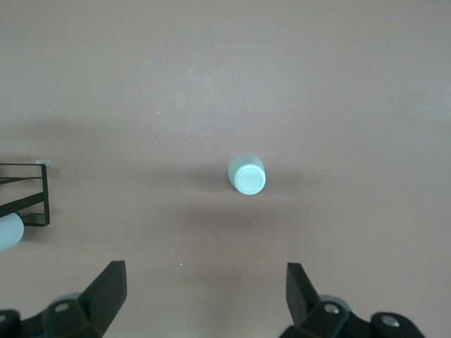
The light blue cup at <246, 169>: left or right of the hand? Right!
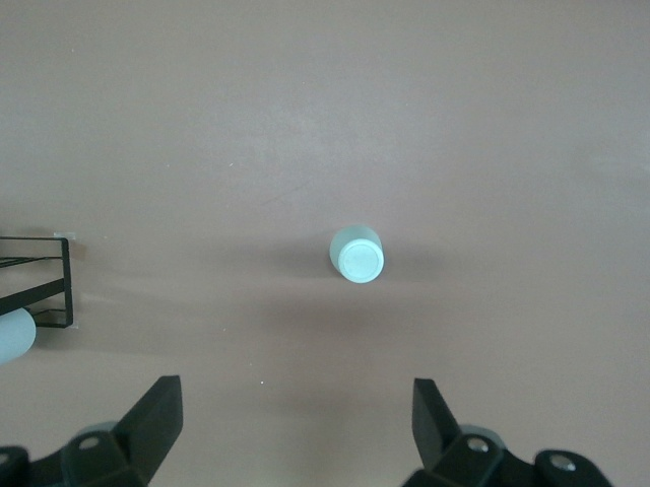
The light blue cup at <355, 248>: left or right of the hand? Right!
